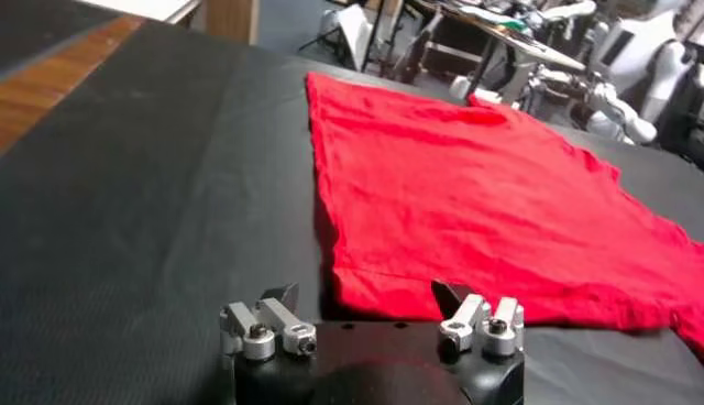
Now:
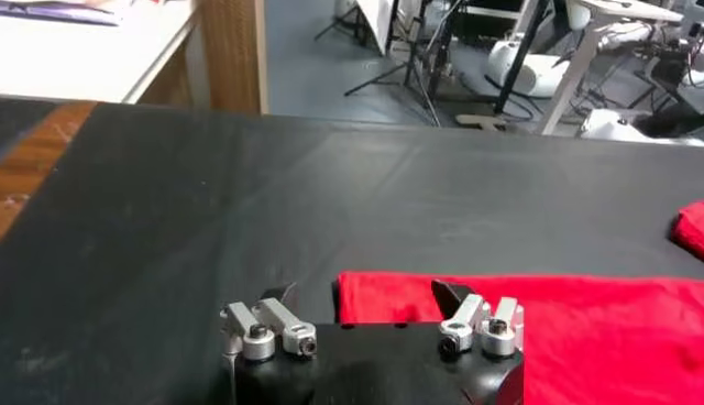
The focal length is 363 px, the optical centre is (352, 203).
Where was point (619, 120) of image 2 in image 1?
hidden
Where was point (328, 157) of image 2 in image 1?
[289, 71]
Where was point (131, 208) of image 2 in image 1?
[173, 65]
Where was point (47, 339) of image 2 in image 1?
[137, 95]
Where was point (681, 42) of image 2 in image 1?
[581, 84]
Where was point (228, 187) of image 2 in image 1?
[228, 69]
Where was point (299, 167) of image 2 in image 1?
[271, 71]
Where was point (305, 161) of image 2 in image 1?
[275, 69]
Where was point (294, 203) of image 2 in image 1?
[266, 82]
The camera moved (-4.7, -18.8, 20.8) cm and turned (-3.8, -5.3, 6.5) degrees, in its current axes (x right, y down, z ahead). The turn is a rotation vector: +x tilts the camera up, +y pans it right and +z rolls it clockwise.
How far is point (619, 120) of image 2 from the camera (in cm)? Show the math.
Same point in image 1: hidden, so can't triangulate
Depth by eye ≈ 180.2 cm
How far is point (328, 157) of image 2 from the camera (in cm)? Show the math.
Same point in image 1: (289, 71)
Lens distortion: small
Corrected for the turn = (289, 71) rotated by (3.8, 5.3, -6.5) degrees = (306, 51)
Parallax in y = 51 - 157 = -106 px
Pixels from centre = 51 - 203 = -152 px
Depth = (focal length × move down - pixels from centre × move ahead) / parallax = (363 × (-18.8) - (-152) × 20.8) / (-106) = (-6824.4 - (-3161.6)) / (-106) = -3662.8 / (-106) = 34.6 cm
